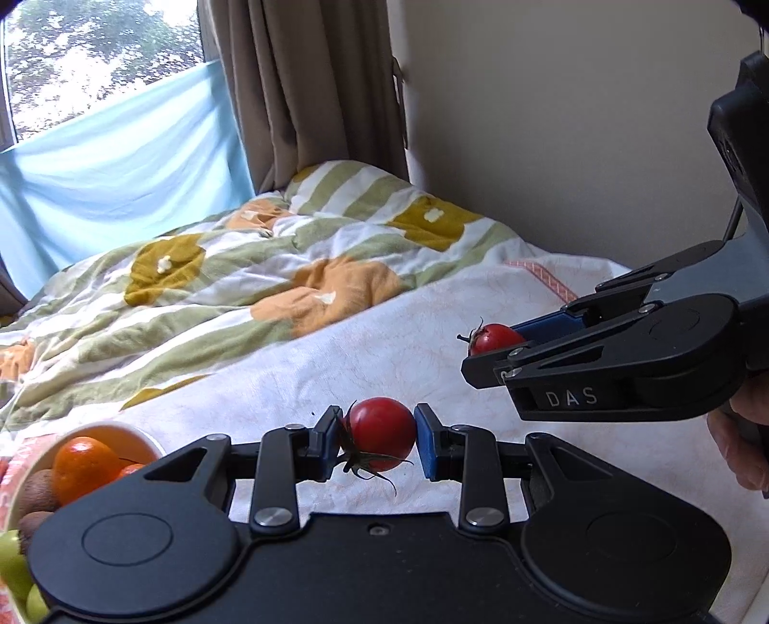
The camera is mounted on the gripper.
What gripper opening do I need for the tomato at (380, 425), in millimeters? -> 25 millimeters
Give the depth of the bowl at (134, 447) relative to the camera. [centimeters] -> 20.5 centimeters
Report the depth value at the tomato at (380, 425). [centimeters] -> 13.2 centimeters
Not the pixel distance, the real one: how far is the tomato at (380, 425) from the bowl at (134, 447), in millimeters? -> 197 millimeters
